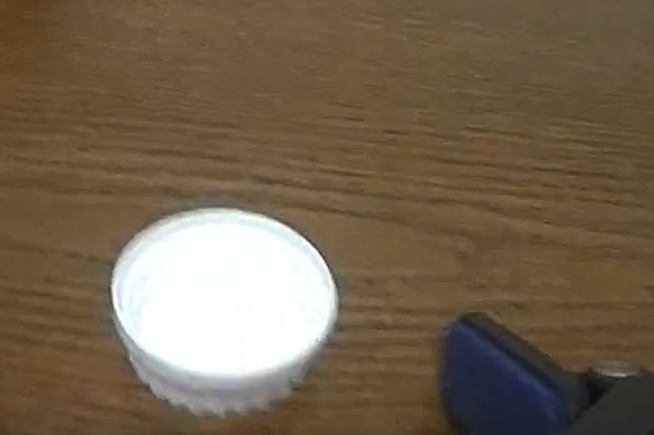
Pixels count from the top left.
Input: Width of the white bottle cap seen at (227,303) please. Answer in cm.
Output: 4.0 cm.
